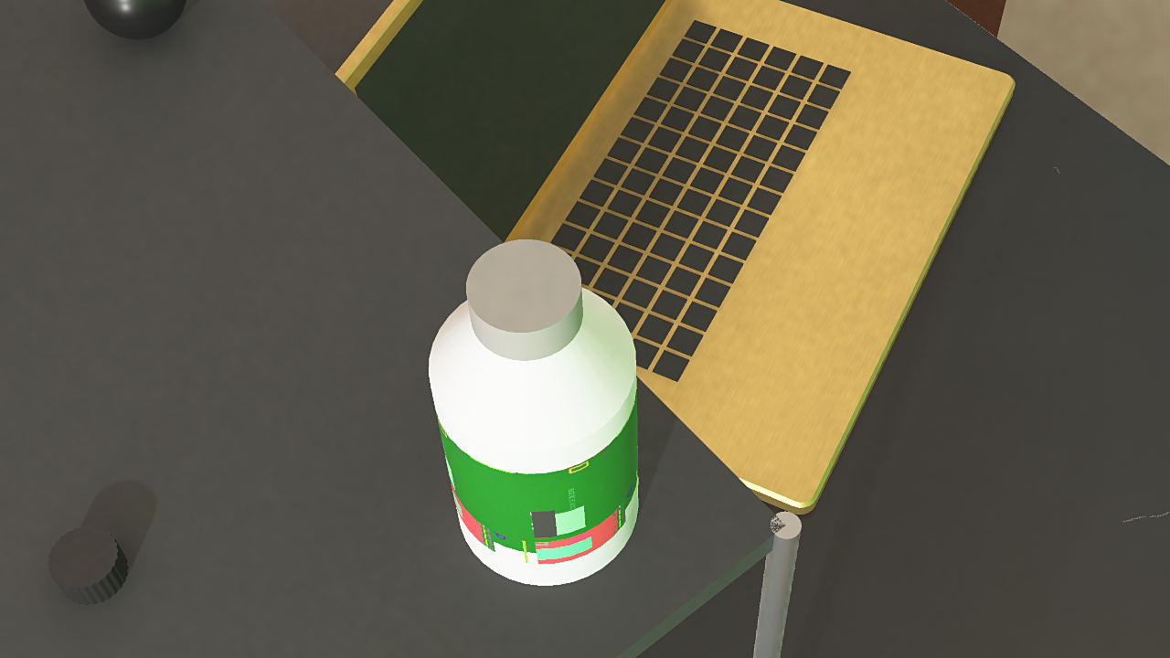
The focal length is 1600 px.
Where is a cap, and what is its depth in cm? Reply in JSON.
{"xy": [88, 565], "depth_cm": 49.3}
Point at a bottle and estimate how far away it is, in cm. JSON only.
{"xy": [537, 417], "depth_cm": 42.5}
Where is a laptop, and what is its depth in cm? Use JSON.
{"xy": [705, 187], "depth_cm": 98.4}
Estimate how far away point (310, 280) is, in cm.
56.7
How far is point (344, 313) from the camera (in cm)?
55.8
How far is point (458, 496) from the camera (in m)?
0.479
